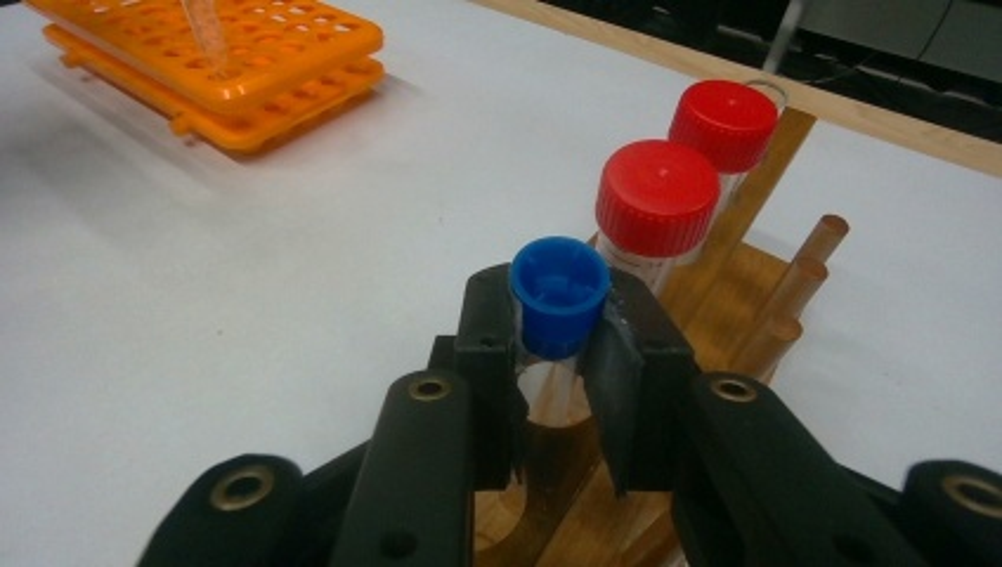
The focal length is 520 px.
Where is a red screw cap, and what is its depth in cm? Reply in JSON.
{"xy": [658, 187], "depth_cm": 8.9}
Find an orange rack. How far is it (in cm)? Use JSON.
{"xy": [294, 67], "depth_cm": 29.5}
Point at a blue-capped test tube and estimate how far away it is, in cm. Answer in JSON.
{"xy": [558, 277], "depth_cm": 9.1}
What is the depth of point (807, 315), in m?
0.242
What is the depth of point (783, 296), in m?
0.167
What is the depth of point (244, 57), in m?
0.298
